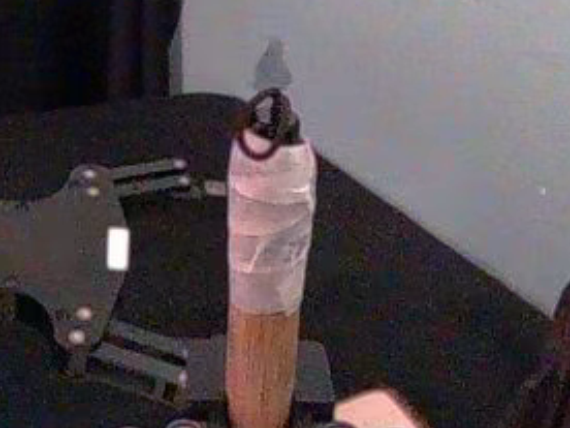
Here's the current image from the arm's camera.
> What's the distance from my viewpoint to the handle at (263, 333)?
13.5 centimeters
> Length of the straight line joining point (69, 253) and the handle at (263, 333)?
20.0 centimeters
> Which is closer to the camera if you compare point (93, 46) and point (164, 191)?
point (164, 191)
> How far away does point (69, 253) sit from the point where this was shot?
31.8 centimeters
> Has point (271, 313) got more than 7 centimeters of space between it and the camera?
yes
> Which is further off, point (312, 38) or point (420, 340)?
point (312, 38)
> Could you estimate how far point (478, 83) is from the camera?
56.5 centimeters
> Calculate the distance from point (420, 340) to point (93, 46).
57.5 centimeters
